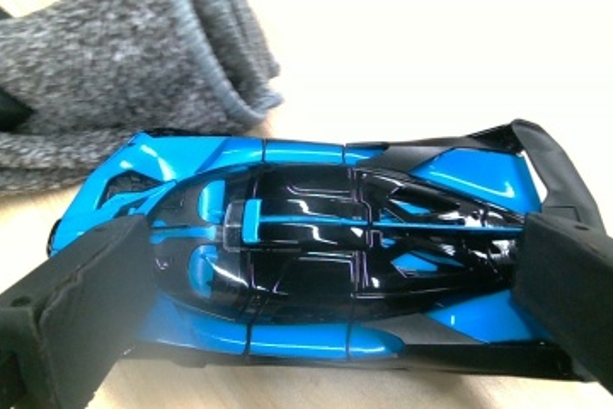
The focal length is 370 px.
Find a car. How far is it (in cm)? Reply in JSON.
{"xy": [334, 247], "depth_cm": 9.2}
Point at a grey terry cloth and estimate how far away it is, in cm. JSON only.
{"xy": [118, 67], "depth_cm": 11.3}
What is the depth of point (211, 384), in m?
0.108
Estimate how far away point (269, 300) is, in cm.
9.1
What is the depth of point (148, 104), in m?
0.121
